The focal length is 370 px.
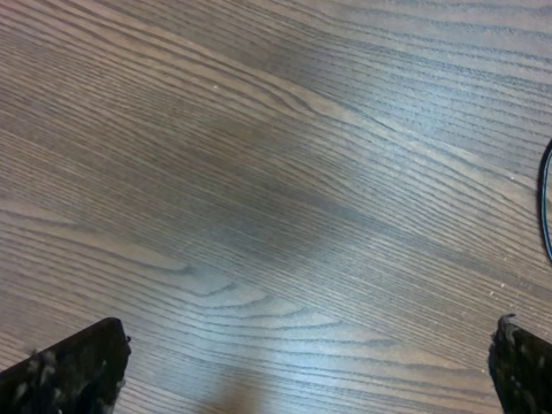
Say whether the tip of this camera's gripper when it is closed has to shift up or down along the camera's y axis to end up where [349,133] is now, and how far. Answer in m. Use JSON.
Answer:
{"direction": "up", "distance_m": 0.088}

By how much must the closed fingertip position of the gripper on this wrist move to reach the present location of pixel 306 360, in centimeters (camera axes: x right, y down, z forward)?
(1.8, 9.8, 22.3)

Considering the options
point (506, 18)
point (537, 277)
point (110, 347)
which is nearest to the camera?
point (110, 347)

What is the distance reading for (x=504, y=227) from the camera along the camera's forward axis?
0.901ft

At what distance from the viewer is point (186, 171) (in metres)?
0.292

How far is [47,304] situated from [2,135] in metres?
0.140

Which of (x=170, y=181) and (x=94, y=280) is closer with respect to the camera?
(x=170, y=181)

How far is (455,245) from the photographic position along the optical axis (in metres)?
0.282

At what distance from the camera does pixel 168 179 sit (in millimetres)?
295

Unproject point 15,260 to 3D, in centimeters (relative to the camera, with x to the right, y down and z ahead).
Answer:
(-21.1, 4.4, 32.5)

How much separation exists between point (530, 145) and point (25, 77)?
37.5 centimetres

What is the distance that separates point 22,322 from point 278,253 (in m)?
0.229

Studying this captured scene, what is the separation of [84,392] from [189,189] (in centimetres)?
21.8

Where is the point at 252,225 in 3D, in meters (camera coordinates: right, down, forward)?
(-0.018, 0.015, 0.296)

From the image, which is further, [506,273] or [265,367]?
[265,367]

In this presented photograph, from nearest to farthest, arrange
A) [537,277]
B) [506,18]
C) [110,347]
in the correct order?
[110,347], [506,18], [537,277]

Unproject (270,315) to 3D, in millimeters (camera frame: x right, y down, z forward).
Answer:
(-4, 90, 312)

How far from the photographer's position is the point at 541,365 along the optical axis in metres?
0.070

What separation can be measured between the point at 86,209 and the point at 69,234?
0.026 meters

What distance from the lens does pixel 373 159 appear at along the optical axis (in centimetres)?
27.5

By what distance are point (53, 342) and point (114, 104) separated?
21.2cm

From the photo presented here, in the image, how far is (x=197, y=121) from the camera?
283 mm

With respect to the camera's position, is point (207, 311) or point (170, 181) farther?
point (207, 311)

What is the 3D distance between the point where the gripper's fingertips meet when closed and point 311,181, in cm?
19.7

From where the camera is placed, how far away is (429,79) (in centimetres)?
25.8

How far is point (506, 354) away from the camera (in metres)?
0.083

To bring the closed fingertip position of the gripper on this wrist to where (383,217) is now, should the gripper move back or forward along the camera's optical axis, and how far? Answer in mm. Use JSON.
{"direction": "forward", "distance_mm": 189}
